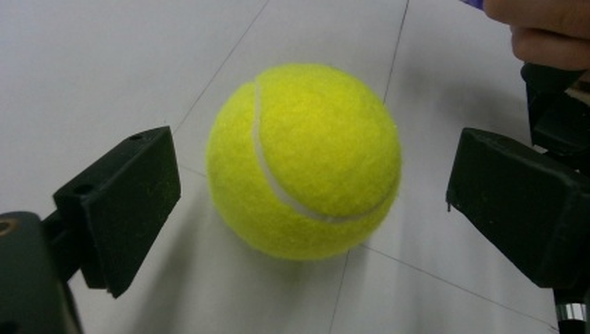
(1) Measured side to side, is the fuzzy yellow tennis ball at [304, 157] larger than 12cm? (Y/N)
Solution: N
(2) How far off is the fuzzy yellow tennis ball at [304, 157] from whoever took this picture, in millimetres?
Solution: About 76mm
